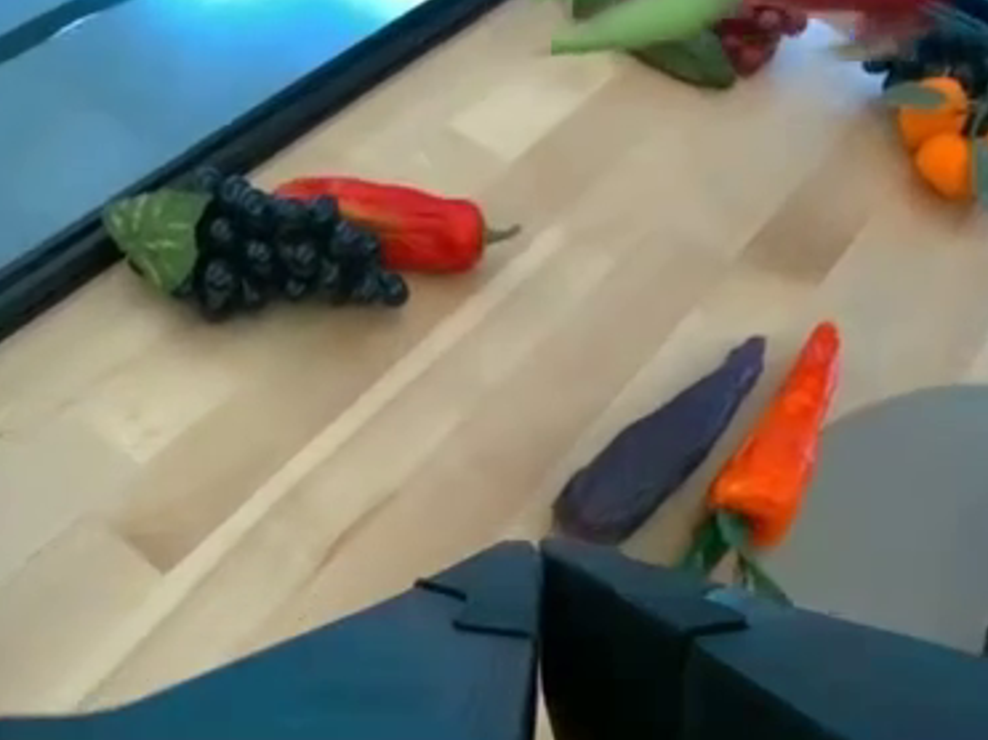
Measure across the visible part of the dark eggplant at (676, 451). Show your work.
True size ~ 3.2 cm
Edge pixels: (645, 417), (693, 471)
Size in the image = sqrt((693 - 645)**2 + (471 - 417)**2) = 72 px
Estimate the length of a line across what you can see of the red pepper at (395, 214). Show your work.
True size ~ 3.9 cm
Edge pixels: (385, 261), (402, 186)
Size in the image = sqrt((402 - 385)**2 + (261 - 186)**2) = 77 px
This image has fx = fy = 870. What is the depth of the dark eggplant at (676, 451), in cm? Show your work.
Depth = focal length * true size / size in the image = 870 * 3.2 / 72 = 38.7 cm
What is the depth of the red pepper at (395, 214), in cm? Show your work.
Depth = focal length * true size / size in the image = 870 * 3.9 / 77 = 44.1 cm
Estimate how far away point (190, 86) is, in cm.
170.7
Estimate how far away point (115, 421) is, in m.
0.39
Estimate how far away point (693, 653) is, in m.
0.06
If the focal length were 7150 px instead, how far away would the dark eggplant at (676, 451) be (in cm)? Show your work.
Depth = focal length * true size / size in the image = 7150 * 3.2 / 72 = 317.8 cm
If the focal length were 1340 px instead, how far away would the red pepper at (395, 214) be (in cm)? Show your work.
Depth = focal length * true size / size in the image = 1340 * 3.9 / 77 = 67.9 cm
